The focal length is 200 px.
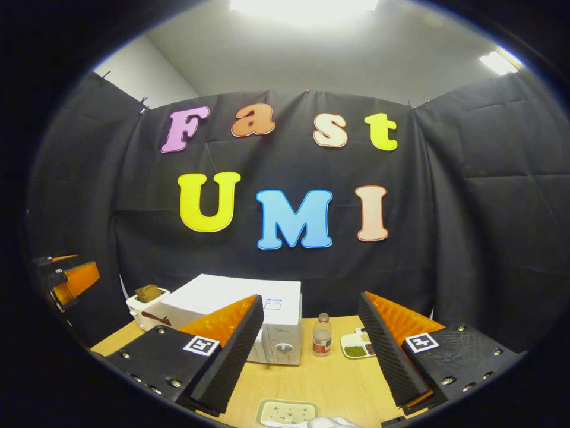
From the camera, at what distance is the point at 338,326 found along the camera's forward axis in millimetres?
641

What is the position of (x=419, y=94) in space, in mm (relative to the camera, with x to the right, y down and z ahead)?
(916, -1002, 837)

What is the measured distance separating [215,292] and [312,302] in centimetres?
52.3

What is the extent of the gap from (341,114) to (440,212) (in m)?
0.798

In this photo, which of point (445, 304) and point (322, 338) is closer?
point (322, 338)

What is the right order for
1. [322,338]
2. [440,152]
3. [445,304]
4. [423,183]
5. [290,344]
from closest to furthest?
[290,344] → [322,338] → [445,304] → [440,152] → [423,183]

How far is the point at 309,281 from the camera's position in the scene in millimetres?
850

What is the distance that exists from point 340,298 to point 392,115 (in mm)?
1244

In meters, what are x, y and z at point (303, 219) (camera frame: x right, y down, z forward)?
(0.083, 0.029, 0.868)

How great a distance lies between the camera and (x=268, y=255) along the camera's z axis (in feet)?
2.825

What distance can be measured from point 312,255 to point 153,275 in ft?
2.887

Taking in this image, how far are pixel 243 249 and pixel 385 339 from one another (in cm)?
83.7

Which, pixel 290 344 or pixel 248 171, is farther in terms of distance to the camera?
pixel 248 171

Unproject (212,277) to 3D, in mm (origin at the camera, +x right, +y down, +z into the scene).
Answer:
(-277, 264, 643)

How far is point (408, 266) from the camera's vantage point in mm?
821

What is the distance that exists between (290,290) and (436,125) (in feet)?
3.805

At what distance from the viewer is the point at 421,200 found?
2.692 feet

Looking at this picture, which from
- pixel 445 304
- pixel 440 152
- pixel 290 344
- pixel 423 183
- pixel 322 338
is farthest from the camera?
pixel 423 183

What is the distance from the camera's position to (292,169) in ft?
2.875

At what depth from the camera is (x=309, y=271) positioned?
853 mm

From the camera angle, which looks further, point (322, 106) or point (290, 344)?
point (322, 106)

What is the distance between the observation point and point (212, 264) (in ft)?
2.816

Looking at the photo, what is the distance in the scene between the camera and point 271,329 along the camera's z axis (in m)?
0.387
